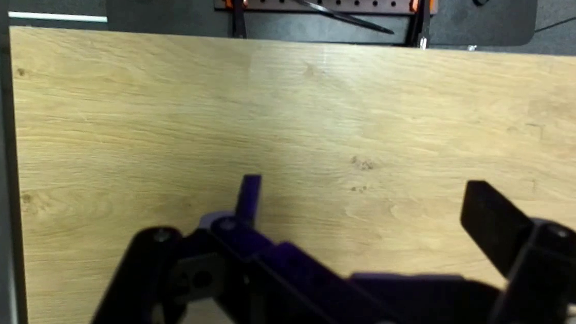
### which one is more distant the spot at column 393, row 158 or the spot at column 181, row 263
The spot at column 393, row 158

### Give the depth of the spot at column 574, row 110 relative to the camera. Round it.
~41 cm

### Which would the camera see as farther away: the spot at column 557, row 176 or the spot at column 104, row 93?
The spot at column 557, row 176

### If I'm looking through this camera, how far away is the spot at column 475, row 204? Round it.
~15 cm

